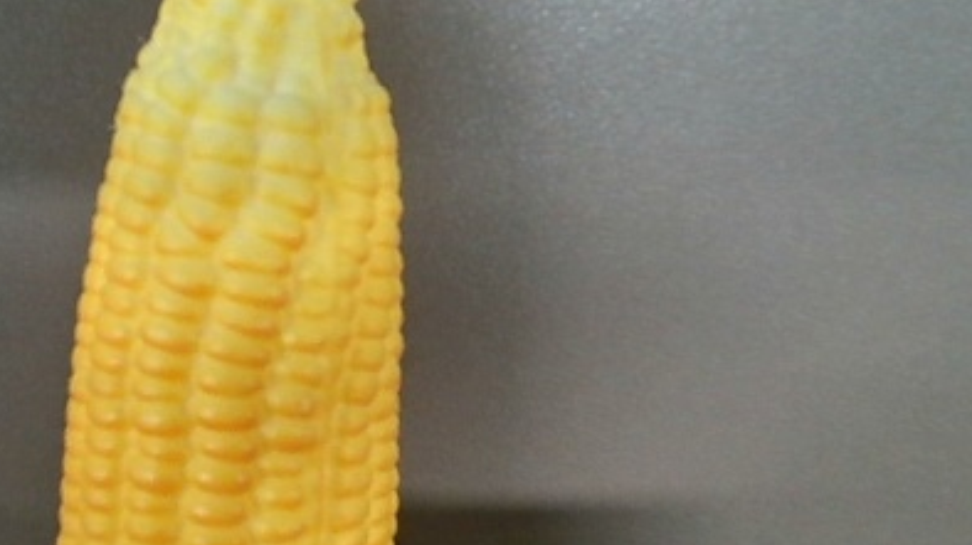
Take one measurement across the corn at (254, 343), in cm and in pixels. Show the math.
Actual span: about 4.1 cm
Edges: (78, 332), (401, 353)
Apparent span = sqrt((401 - 78)^2 + (353 - 332)^2) = 324 px
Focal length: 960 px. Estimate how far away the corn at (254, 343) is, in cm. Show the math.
Depth = focal length * actual span / apparent span = 960 * 4.1 / 324 = 12.1 cm
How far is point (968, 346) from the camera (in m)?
0.151
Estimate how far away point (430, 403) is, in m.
0.155
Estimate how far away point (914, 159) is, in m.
0.144
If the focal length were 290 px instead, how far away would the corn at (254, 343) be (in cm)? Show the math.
Depth = focal length * actual span / apparent span = 290 * 4.1 / 324 = 3.7 cm
